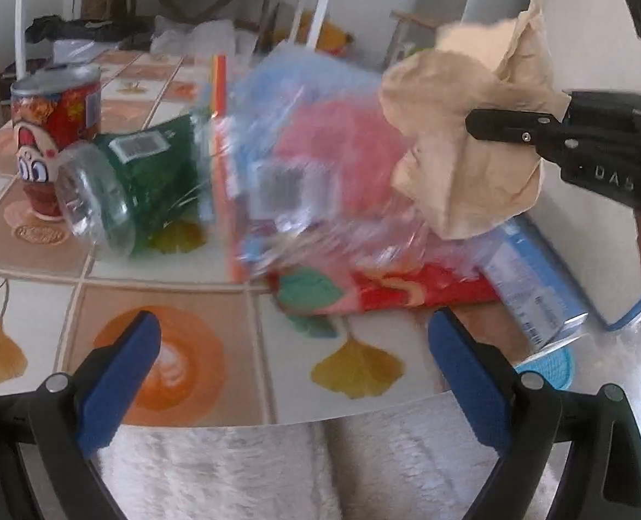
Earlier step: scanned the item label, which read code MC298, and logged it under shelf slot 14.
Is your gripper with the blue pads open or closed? It is open
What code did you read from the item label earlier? The label code was MC298.
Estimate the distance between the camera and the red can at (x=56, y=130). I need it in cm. 14.4 centimetres
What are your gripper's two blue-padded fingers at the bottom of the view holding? Nothing
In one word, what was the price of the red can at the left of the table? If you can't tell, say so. Unknown
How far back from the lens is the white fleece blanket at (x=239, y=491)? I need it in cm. 13.4 centimetres
